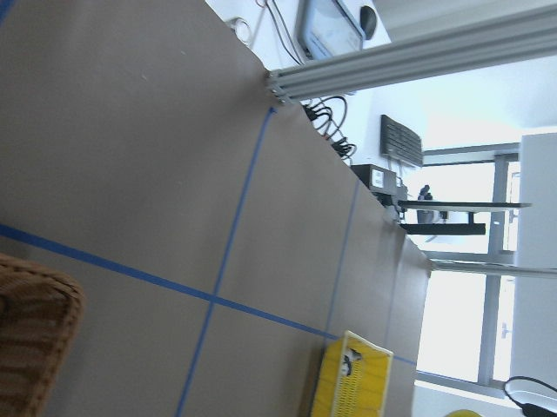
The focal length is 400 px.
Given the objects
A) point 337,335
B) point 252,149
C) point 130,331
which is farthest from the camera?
point 337,335

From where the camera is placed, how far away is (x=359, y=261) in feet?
3.633

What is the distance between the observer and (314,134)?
0.937 meters

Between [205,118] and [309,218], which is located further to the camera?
[309,218]

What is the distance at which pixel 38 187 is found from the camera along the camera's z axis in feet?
1.407

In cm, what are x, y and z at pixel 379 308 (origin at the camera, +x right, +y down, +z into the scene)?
(30.2, 29.5, 120.6)

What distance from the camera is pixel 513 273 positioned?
1.393 meters

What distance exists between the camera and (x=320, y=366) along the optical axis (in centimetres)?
100.3

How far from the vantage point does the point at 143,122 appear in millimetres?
548

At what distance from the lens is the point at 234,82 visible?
2.350 ft

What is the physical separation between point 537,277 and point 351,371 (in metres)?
0.805

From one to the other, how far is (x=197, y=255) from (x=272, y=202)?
0.718 ft

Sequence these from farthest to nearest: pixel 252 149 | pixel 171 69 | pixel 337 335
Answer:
1. pixel 337 335
2. pixel 252 149
3. pixel 171 69

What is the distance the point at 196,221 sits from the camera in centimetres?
65.7

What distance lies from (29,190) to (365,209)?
34.45 inches

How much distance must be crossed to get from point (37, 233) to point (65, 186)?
0.060 meters

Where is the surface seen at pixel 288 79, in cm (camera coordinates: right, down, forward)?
(1.8, -23.6, 72.7)

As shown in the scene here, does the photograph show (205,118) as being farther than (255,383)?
No

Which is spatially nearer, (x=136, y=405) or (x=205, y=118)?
(x=136, y=405)

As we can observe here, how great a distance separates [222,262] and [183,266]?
0.326ft

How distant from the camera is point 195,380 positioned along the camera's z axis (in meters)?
0.652

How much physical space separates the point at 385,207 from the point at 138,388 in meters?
0.905

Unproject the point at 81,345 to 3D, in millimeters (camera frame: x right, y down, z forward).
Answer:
(-237, 163, 484)
